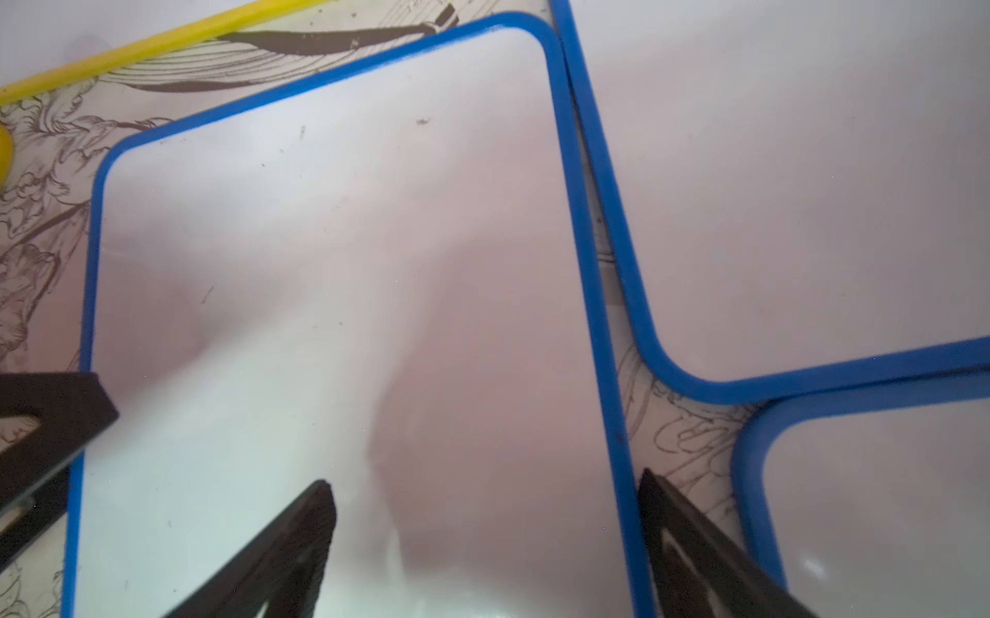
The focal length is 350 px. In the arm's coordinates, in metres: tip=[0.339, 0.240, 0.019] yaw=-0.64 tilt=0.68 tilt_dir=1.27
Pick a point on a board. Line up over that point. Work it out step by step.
Board: pixel (861, 466)
Spot straight below the gripper: (499, 486)
Error right in the picture ≈ 0.094 m
Error up in the picture ≈ 0.010 m
Picture right, in the arm's axes = (cos(yaw), sin(yaw)) = (cos(-0.64), sin(-0.64)) = (0.802, -0.597)
Picture up, in the arm's axes = (-sin(yaw), cos(yaw)) = (0.597, 0.802)
Move = error right × picture right + error up × picture up = 0.094 × (0.802, -0.597) + 0.010 × (0.597, 0.802) = (0.081, -0.048) m
New position = tip + move = (0.339, 0.240) + (0.081, -0.048) = (0.420, 0.192) m
Length of the move = √(0.081² + (-0.048)²) = 0.094 m
Lined up already (within 0.02 m)? 0.094 ≥ 0.02, so no
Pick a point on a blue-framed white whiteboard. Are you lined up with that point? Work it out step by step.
Blue-framed white whiteboard: pixel (503, 22)
Spot straight below the gripper: (499, 486)
Error right in the picture ≈ 0.002 m
Error up in the picture ≈ 0.151 m
Picture right, in the arm's axes = (cos(yaw), sin(yaw)) = (cos(-0.64), sin(-0.64)) = (0.802, -0.597)
Picture up, in the arm's axes = (-sin(yaw), cos(yaw)) = (0.597, 0.802)
Move = error right × picture right + error up × picture up = 0.002 × (0.802, -0.597) + 0.151 × (0.597, 0.802) = (0.092, 0.120) m
New position = tip + move = (0.339, 0.240) + (0.092, 0.120) = (0.431, 0.360) m
Length of the move = √(0.092² + 0.120²) = 0.151 m
Lined up (within 0.02 m)? 0.151 ≥ 0.02, so no
